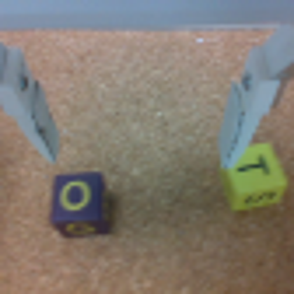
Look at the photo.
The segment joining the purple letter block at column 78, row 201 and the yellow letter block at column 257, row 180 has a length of 4.8 inches.
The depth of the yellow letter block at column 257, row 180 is 9.9 inches.
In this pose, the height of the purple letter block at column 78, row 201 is 1.4 inches.
